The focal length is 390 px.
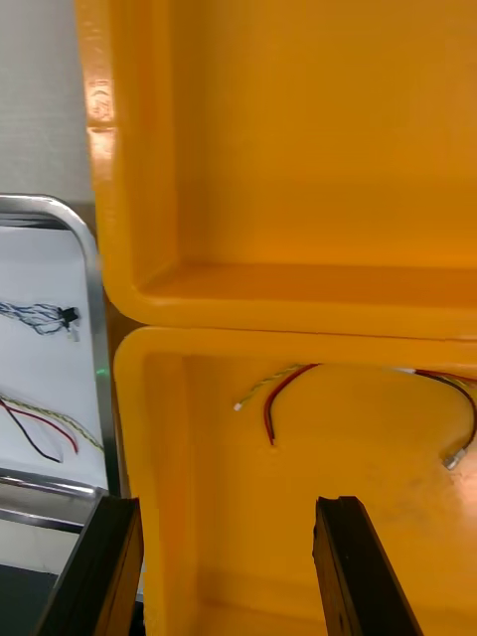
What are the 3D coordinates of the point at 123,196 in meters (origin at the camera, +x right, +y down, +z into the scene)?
(-0.049, -0.056, 0.181)

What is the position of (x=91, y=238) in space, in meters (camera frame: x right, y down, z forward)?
(-0.082, -0.046, 0.231)

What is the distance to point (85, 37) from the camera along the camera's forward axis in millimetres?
162

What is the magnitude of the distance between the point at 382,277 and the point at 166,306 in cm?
11.9

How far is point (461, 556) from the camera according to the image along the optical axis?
0.933ft

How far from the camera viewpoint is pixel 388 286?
20.1cm

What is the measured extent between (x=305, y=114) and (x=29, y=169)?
0.18 meters

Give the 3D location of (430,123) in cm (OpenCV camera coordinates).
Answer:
(10.6, -10.2, 20.4)

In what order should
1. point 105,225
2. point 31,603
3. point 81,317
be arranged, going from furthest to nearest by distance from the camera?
point 31,603 > point 81,317 > point 105,225

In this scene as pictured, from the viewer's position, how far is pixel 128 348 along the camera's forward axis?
0.20m

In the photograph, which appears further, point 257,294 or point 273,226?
point 273,226

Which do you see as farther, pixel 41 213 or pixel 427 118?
pixel 41 213

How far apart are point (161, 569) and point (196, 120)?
28.1 cm

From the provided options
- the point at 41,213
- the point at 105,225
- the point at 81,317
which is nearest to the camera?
the point at 105,225

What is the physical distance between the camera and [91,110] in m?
0.17

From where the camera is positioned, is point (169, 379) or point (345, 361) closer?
point (345, 361)

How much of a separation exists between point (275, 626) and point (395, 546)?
131 mm

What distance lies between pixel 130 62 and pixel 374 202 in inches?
5.66

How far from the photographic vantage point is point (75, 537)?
0.36 m

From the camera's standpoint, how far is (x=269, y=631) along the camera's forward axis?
328 mm

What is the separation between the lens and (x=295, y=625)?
0.33m

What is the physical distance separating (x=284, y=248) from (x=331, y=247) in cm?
2.8

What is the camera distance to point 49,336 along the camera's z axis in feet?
0.95
